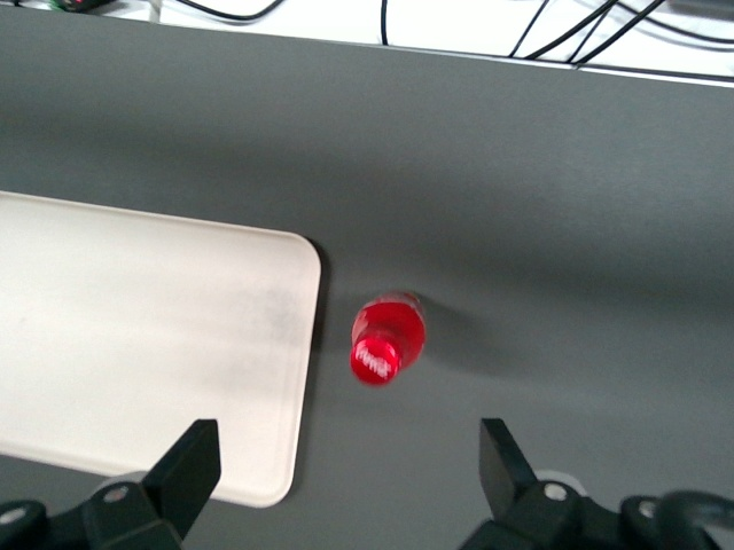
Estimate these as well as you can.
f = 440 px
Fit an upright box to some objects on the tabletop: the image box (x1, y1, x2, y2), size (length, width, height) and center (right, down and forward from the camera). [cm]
1. red bottle: [350, 292, 425, 385], [4.2, 4.1, 17.5], [1.9, 3.3, 31.8] cm

